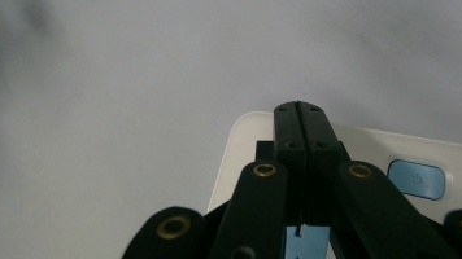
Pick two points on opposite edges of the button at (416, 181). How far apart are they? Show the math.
True size ≈ 1.0 cm
Edges: (414, 194), (419, 165)
Apparent size = √((419 - 414)² + (194 - 165)²) = 29 px
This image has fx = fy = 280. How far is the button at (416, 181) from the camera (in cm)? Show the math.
Depth = focal length × true size / apparent size = 280 × 1.0 / 29 = 9.7 cm
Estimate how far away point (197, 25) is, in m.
0.190
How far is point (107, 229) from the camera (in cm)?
15.7
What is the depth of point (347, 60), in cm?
15.0
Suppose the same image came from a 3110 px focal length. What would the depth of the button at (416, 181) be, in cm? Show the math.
Depth = focal length × true size / apparent size = 3110 × 1.0 / 29 = 107.2 cm
